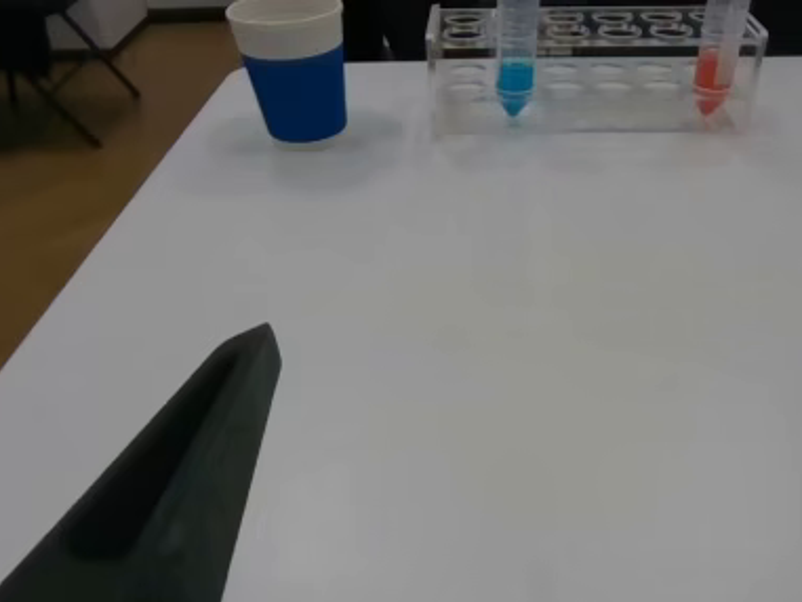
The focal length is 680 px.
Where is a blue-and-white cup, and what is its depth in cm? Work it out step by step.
Position in the image: (285, 30)
Opposite edges: (249, 73), (342, 69)
Span in pixels = √((342 − 249)² + (73 − 69)²) = 93 px
Physical span ≈ 6.2 cm
Distance = focal length × physical span ÷ span in pixels = 680 × 6.2 ÷ 93 = 45.3 cm
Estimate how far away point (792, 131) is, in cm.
51.4
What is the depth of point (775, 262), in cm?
39.3
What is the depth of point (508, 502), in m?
0.275
